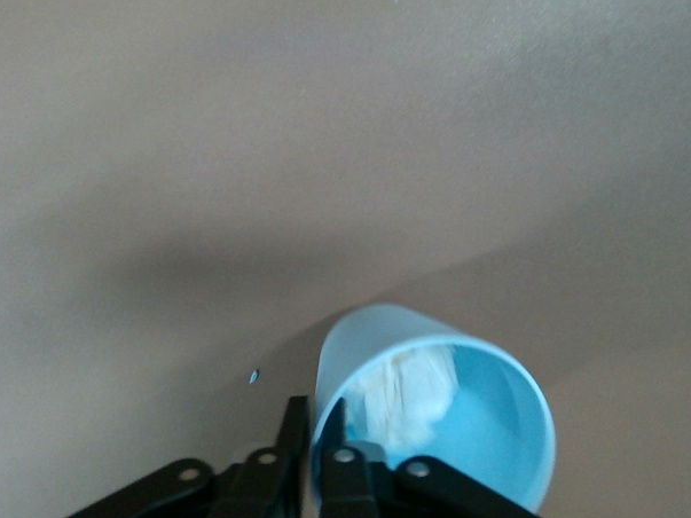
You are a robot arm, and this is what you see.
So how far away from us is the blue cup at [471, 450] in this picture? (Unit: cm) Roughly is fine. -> Around 17 cm.
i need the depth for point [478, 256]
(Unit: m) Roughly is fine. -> Its depth is about 0.21 m.
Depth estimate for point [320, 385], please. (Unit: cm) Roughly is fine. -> Maybe 16 cm.
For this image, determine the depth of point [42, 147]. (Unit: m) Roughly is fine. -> Roughly 0.20 m from the viewpoint.
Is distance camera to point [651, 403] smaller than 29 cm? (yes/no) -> yes
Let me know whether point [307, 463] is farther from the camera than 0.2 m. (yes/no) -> no
